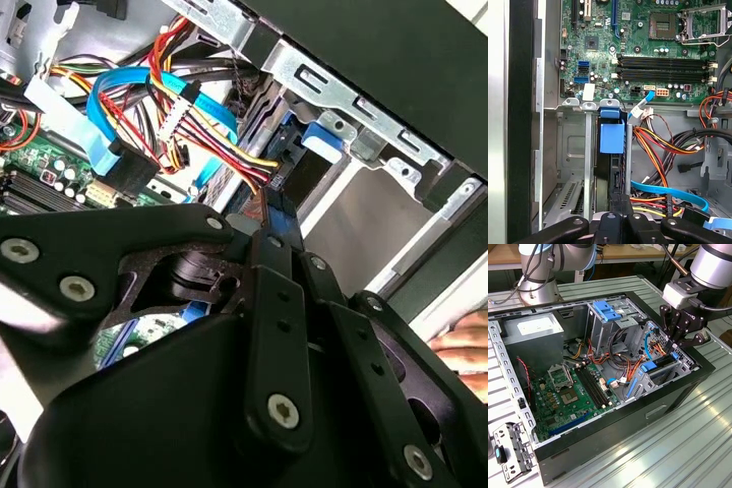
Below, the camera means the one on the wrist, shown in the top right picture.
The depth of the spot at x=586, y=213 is 18.3 cm.
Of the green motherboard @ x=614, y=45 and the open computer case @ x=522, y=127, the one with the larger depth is the green motherboard.
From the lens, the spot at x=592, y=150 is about 18.4 cm away.
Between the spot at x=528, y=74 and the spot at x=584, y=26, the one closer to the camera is the spot at x=528, y=74.
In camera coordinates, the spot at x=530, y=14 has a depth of 15.8 cm.
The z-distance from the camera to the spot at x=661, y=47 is 31.6 cm.
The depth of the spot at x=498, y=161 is 33.5 cm.
